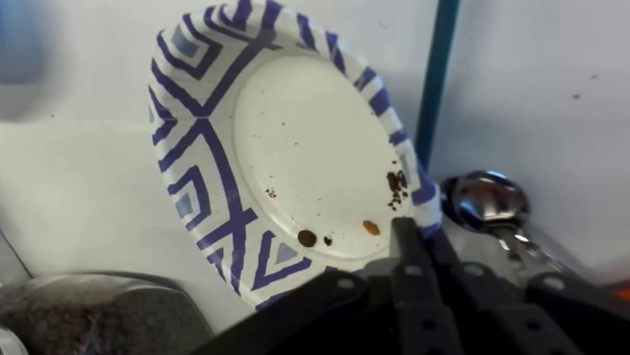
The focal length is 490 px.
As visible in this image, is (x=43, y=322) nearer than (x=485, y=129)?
No

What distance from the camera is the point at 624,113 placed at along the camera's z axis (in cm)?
21.9

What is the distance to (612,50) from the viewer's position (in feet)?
0.684

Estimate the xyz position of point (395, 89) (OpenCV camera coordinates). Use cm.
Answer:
(4.1, -4.4, 24.9)

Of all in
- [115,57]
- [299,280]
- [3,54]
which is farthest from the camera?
[3,54]

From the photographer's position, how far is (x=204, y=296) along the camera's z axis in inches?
14.98

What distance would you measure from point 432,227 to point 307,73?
8.5 cm

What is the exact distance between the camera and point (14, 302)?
329 mm

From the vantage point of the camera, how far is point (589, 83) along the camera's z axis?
8.57 inches

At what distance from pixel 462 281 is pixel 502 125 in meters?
0.139

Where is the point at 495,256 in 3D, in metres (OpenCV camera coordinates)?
(0.104, 0.045, 0.275)

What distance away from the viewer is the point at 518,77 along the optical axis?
0.226 m

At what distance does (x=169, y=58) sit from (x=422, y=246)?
129mm

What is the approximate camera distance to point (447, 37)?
0.667 ft

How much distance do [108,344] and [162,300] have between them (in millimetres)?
54

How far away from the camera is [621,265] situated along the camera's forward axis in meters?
0.254

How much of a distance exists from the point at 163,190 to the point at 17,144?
12.6 cm

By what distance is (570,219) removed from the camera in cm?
25.1

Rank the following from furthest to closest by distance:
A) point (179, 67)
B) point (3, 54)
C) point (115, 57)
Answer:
point (3, 54) → point (115, 57) → point (179, 67)

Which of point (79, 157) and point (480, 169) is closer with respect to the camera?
point (480, 169)

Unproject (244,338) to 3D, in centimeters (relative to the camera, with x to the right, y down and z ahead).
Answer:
(-1.5, 3.3, 9.9)

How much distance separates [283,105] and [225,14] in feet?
0.175

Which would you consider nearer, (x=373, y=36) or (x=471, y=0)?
(x=471, y=0)
